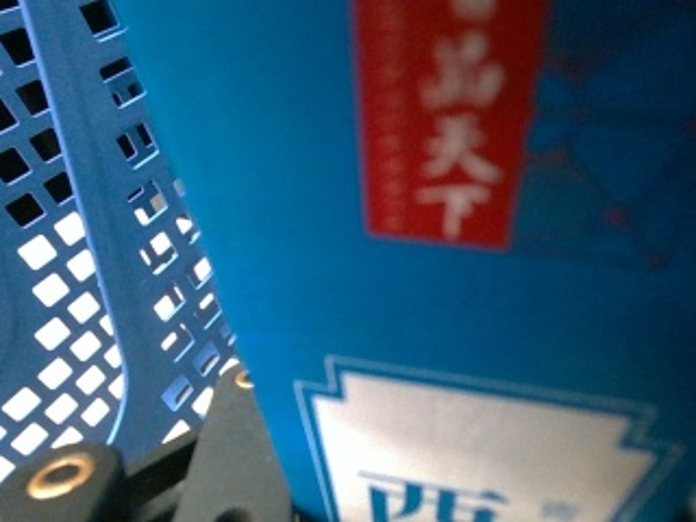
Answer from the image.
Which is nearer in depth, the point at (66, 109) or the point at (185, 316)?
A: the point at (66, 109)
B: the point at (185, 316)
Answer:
A
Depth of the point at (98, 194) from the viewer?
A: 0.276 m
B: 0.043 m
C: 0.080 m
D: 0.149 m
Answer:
D
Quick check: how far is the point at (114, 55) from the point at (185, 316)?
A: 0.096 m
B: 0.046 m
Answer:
A
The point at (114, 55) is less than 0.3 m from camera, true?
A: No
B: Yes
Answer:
B
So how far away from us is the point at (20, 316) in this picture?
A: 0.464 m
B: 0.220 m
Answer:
B
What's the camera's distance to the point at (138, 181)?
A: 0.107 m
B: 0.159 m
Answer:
B
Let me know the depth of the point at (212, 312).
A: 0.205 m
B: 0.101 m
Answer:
A
